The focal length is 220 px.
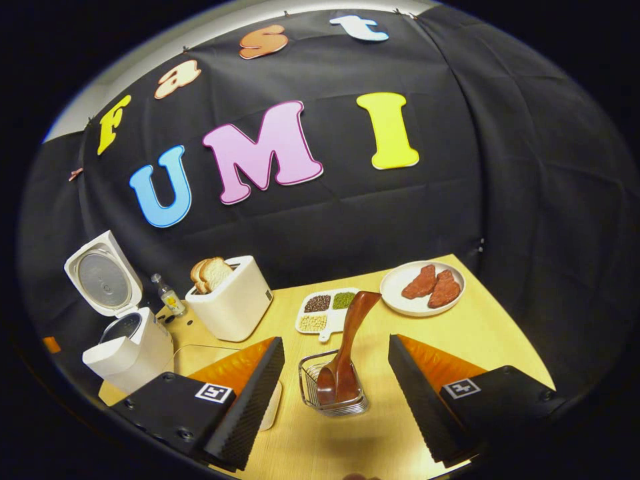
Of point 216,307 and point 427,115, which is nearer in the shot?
point 216,307

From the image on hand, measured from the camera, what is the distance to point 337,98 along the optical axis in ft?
1.812

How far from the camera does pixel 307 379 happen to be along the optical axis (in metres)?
0.235

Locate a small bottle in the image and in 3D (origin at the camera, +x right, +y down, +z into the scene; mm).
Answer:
[168, 297], at (-546, 223, 591)

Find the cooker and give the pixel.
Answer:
(129, 343)

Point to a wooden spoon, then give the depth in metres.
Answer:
[351, 333], 0.232 metres

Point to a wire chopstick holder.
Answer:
(333,397)

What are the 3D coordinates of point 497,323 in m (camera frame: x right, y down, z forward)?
(0.337, 0.181, 0.269)

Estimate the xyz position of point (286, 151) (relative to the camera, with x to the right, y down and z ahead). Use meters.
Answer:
(-0.109, -0.317, 0.612)

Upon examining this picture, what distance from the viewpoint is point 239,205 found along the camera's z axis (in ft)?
2.201

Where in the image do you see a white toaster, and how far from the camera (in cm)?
[233, 303], 44.6 cm

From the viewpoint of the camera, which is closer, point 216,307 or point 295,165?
point 216,307

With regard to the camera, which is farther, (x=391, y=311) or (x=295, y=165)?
(x=295, y=165)

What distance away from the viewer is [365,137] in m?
0.601

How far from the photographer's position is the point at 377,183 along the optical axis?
650mm

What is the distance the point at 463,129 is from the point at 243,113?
2.581 ft

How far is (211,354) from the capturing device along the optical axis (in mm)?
416

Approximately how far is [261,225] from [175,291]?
0.559m

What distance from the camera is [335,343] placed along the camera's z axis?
0.384 meters

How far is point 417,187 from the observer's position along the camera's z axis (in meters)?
0.651

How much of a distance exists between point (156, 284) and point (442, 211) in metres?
1.081

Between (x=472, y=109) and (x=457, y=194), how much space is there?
0.418 meters
